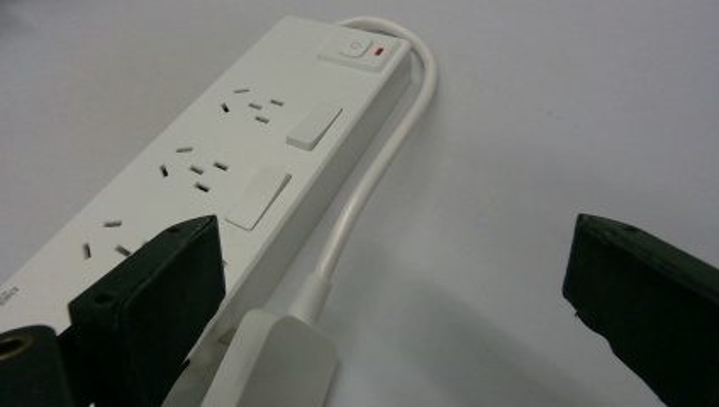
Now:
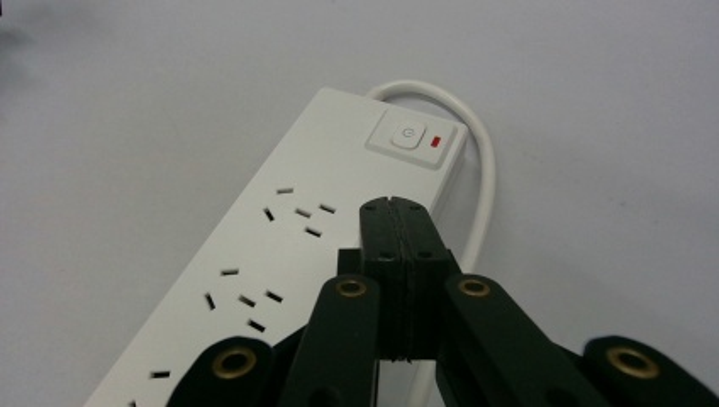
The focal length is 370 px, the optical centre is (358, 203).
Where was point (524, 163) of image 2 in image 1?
[466, 82]
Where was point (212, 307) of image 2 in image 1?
[165, 175]
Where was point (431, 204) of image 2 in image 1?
[368, 98]
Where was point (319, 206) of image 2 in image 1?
[270, 101]
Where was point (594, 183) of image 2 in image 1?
[526, 96]
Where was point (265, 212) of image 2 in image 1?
[222, 106]
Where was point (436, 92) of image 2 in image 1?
[391, 26]
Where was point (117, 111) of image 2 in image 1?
[103, 49]
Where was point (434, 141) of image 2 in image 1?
[378, 51]
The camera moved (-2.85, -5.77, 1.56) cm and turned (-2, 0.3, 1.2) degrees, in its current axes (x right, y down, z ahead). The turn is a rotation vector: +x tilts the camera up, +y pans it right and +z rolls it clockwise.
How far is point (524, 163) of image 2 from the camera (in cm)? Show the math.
Same point in image 1: (466, 82)
Lens distortion: small
Corrected for the turn = (466, 82) rotated by (2, -0.3, -1.2) degrees = (462, 65)
Shift in y = 65 − 163 = -98 px
Pixels from centre = 65 − 203 = -138 px
Depth = (focal length × move down − pixels from centre × move ahead) ÷ shift = (370 × (-5.77) − (-138) × 1.56) ÷ (-98) = (-2134.9 − (-215.28)) ÷ (-98) = -1919.62 ÷ (-98) = 19.6 cm
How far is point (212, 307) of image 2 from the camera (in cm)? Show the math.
Same point in image 1: (165, 175)
Lens distortion: small
Corrected for the turn = (165, 175) rotated by (2, -0.3, -1.2) degrees = (161, 166)
Shift in y = 166 − 307 = -141 px
Pixels from centre = 166 − 203 = -37 px
Depth = (focal length × move down − pixels from centre × move ahead) ÷ shift = (370 × (-5.77) − (-37) × 1.56) ÷ (-141) = (-2134.9 − (-57.72)) ÷ (-141) = -2077.18 ÷ (-141) = 14.7 cm
